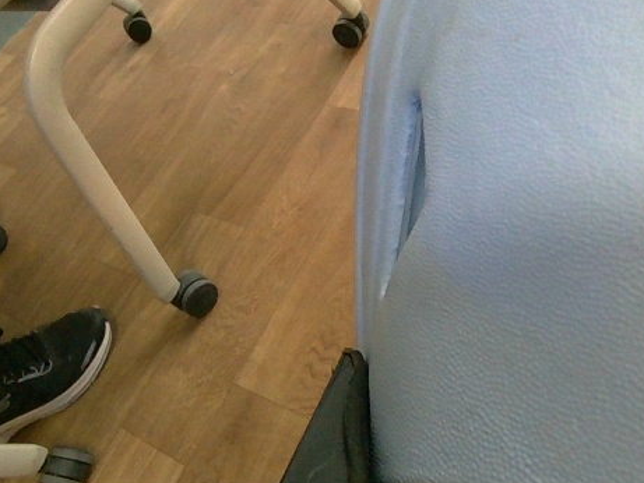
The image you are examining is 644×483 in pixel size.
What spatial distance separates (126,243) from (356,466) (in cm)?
56.7

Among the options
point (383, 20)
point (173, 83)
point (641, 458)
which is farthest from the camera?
point (173, 83)

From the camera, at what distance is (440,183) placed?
0.233 feet

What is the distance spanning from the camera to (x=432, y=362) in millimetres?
66

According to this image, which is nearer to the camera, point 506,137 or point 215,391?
point 506,137

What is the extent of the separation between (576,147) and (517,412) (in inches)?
1.18

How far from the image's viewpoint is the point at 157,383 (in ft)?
2.237

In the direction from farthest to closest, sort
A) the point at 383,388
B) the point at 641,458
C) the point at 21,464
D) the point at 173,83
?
the point at 173,83, the point at 21,464, the point at 383,388, the point at 641,458

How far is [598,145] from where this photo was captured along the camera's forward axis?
61mm

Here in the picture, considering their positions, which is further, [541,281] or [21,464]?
[21,464]

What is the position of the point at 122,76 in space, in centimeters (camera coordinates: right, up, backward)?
(-39.5, 32.7, -110.3)

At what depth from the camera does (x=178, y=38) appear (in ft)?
3.677

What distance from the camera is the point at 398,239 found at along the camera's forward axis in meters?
0.081

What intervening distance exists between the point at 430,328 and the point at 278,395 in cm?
57.3

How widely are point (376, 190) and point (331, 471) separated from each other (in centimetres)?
4.4

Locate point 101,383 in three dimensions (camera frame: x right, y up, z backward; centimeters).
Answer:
(-28.3, -18.2, -71.1)

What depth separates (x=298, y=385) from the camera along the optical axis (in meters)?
0.613

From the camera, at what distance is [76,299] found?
81.0cm

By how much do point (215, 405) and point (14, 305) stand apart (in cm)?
42.0

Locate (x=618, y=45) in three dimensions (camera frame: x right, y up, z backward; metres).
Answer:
(0.035, 0.023, -0.065)

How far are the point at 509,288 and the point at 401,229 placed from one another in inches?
0.89

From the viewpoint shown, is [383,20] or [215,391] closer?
[383,20]

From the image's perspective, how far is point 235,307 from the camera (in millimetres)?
701
